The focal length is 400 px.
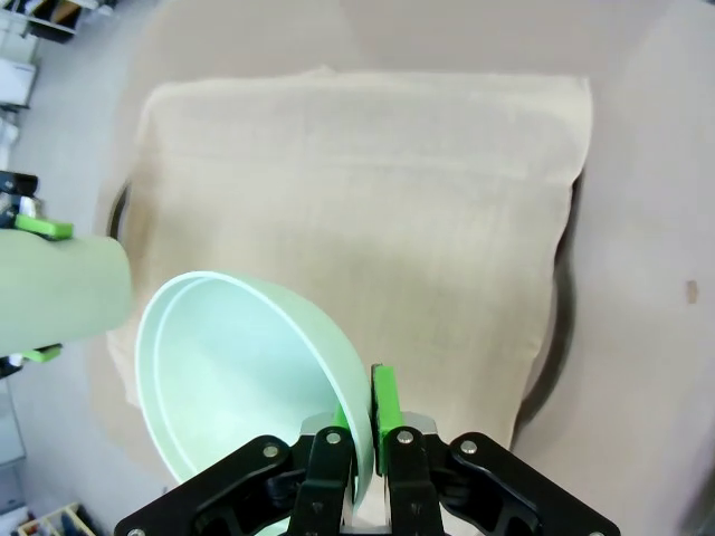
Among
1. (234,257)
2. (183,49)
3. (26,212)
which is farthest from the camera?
(183,49)

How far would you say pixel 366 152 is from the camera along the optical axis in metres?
0.28

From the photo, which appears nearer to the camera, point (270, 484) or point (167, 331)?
point (270, 484)

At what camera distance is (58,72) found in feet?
6.93

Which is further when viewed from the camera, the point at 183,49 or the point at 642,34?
the point at 183,49

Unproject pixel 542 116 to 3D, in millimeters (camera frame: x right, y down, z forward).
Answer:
(115, -100, 223)

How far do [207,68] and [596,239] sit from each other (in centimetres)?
37.9

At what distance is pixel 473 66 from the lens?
0.851 feet

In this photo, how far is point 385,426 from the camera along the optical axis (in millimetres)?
111

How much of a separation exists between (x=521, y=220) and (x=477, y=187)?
37 mm

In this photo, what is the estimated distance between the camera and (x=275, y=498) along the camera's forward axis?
0.316ft

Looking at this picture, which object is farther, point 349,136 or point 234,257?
point 234,257

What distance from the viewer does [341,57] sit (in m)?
0.30

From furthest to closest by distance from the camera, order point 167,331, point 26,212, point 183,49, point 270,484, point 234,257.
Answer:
point 183,49
point 234,257
point 26,212
point 167,331
point 270,484

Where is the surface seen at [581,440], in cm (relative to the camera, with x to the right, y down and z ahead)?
(15.8, 11.6, 24.1)

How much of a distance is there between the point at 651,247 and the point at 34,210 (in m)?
0.40

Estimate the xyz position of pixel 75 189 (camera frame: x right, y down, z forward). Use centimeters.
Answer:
(-166.0, -51.3, 194.1)

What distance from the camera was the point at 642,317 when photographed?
224 mm

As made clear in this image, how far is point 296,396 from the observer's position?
0.17 meters

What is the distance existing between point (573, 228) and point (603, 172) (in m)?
0.06

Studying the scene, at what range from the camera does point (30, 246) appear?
176 millimetres

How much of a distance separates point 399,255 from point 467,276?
0.163 ft

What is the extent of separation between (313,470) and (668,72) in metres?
0.32
